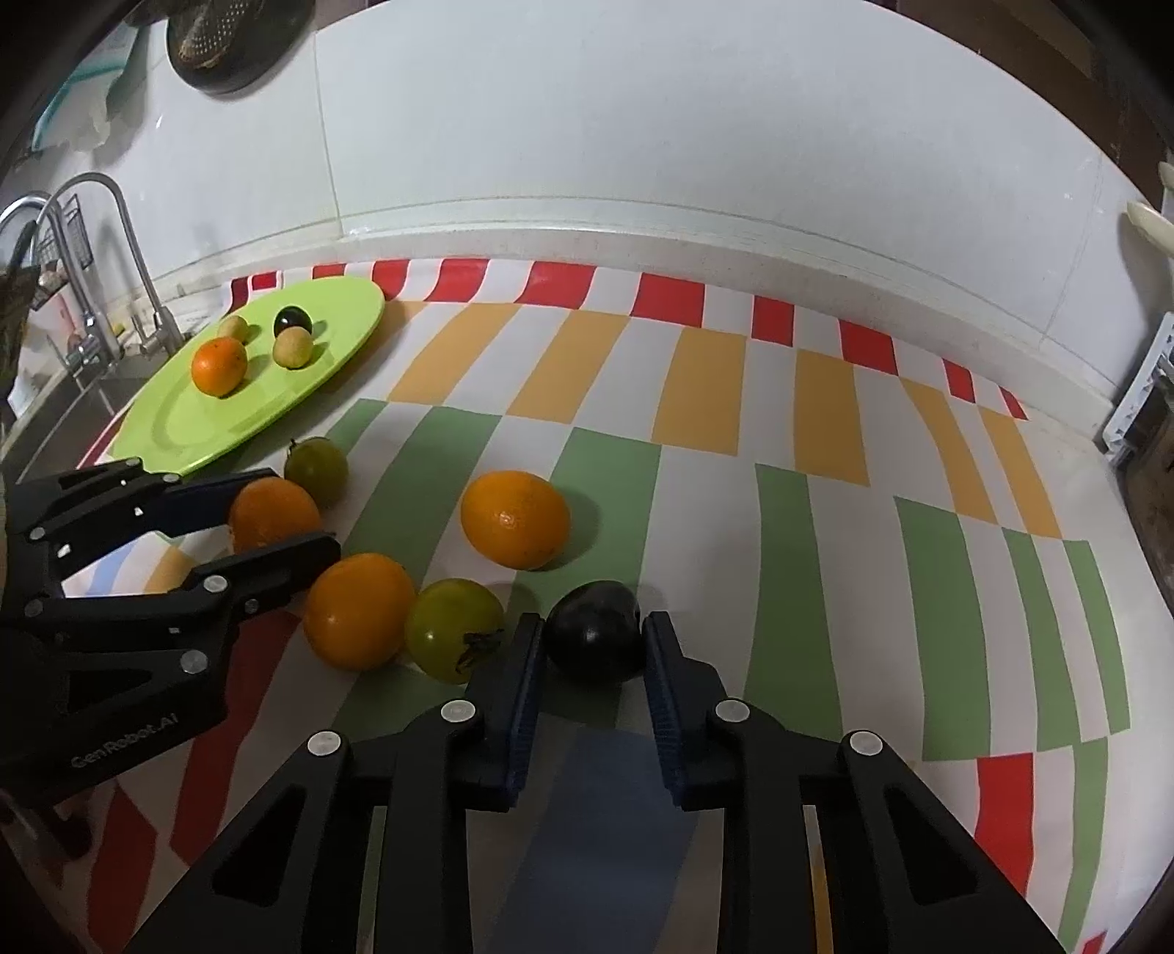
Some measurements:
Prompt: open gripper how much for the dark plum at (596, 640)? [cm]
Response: Around 2.4 cm, I'd say.

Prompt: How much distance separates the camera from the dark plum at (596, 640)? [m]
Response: Roughly 0.106 m from the viewpoint.

